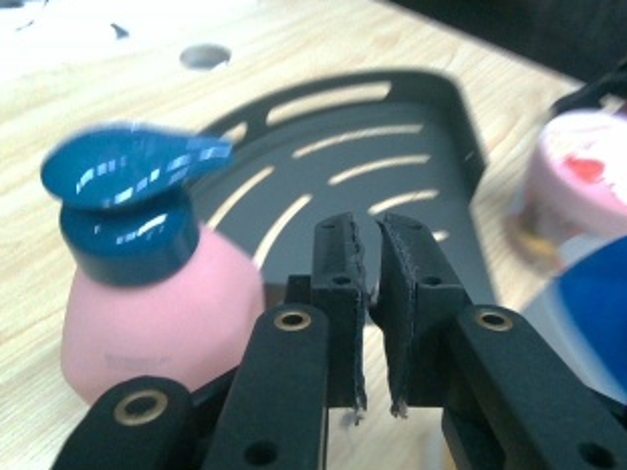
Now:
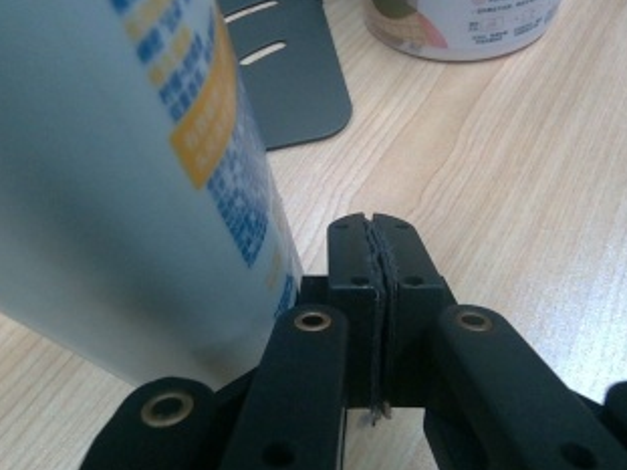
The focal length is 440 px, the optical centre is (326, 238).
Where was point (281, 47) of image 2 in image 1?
[442, 236]
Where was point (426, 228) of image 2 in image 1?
hidden
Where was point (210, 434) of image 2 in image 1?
on the gripper
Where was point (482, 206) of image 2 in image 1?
hidden
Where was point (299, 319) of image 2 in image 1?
on the gripper
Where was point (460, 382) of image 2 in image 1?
on the gripper
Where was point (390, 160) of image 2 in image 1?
hidden
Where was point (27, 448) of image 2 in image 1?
out of view
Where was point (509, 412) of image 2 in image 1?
on the gripper
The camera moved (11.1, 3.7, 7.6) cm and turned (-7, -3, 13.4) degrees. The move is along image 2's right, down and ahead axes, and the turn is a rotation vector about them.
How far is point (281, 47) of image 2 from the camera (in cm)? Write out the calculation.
Match in image 1: (442, 236)
Lens distortion: small
Corrected for the turn = (442, 236) rotated by (7, 3, -13.4) degrees = (458, 152)
Parallax in x = 458 - 281 = 177 px
Pixels from centre = 458 - 326 = 132 px
Depth = (focal length * move right - pixels from centre * move ahead) / parallax = (440 * 11.1 - 132 * 7.6) / 177 = (4884 - 1003.2) / 177 = 3880.8 / 177 = 21.9 cm
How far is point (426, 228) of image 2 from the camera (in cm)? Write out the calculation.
Match in image 1: hidden, so can't triangulate
Depth ≈ 15.1 cm
